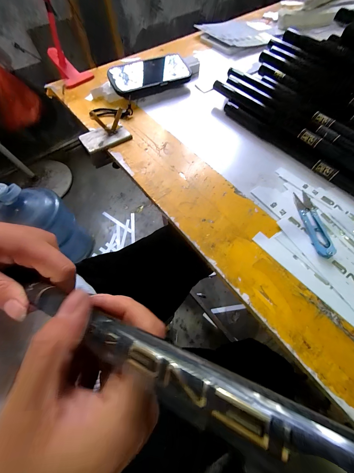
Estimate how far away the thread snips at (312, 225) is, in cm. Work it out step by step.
Edge pixels: (294, 192), (327, 258)
Physical span ≈ 9.7 cm
Span in the image = sqrt((327 - 294)^2 + (258 - 192)^2) = 74 px
Focal length ≈ 190 px
Distance = focal length * physical span / span in the image = 190 * 9.7 / 74 = 24.9 cm
